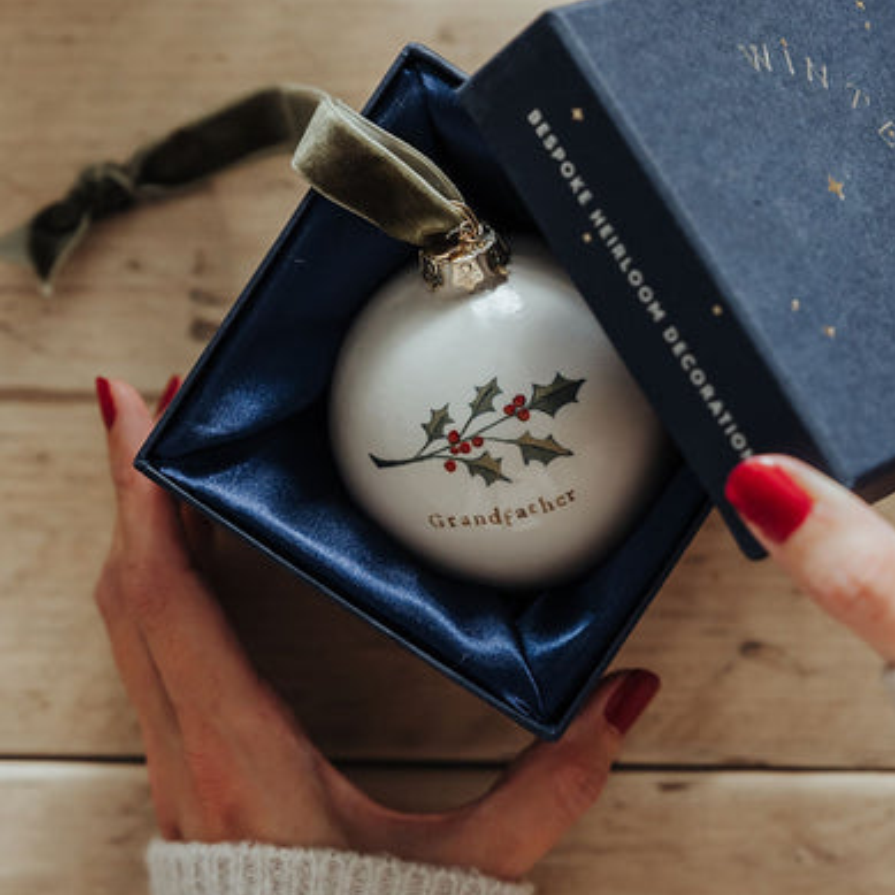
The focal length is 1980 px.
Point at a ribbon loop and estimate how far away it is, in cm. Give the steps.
Position in the image: (380, 178)
Edge pixels: (307, 127), (461, 233)
Apparent span = √((461 - 307)² + (233 - 127)²) = 187 px
Actual span ≈ 4.0 cm
Depth = focal length · actual span / apparent span = 1980 · 4.0 / 187 = 42.4 cm
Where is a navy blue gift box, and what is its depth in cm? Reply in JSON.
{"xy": [698, 274], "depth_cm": 39.2}
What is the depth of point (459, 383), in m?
0.428
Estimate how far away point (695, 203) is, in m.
0.393
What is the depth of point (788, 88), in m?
0.418
